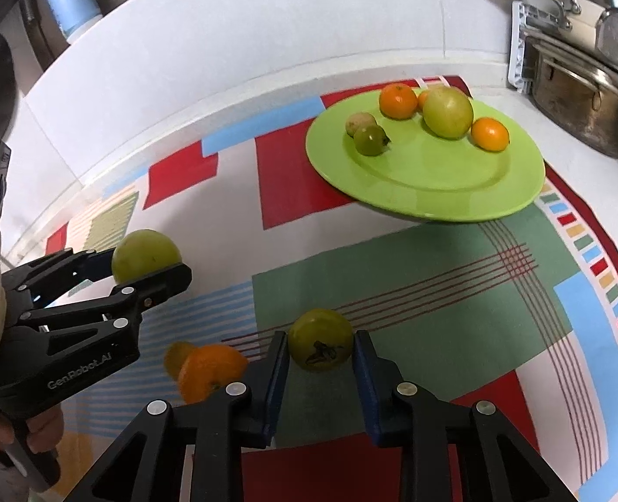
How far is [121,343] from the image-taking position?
0.084 meters

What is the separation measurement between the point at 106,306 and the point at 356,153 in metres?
0.212

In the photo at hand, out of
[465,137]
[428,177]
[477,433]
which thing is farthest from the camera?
[465,137]

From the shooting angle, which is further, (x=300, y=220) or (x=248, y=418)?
(x=300, y=220)

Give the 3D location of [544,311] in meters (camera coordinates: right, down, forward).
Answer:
(0.141, 0.034, 0.112)

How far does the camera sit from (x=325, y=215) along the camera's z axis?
7.63 inches

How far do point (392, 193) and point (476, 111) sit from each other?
174 millimetres

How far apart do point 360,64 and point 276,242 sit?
0.266m

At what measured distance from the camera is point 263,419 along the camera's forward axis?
63mm

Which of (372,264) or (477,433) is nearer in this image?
(477,433)

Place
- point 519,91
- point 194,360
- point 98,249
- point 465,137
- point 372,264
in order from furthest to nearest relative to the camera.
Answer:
point 519,91 → point 98,249 → point 465,137 → point 372,264 → point 194,360

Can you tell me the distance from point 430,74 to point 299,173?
25.6cm

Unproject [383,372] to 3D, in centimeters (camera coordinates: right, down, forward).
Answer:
(2.5, 4.0, 8.0)

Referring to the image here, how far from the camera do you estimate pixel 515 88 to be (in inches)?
11.20

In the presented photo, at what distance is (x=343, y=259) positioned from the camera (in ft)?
0.553

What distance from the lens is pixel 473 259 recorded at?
14.5cm

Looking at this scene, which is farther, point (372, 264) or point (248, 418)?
point (372, 264)

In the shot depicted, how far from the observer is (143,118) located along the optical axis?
279 mm

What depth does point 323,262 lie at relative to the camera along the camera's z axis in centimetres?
17.1

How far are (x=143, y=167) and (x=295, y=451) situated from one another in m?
0.379

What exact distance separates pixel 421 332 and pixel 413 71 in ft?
1.101

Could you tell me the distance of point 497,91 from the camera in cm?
28.4

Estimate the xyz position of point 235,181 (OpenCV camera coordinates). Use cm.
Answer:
(-7.1, -6.8, 24.9)
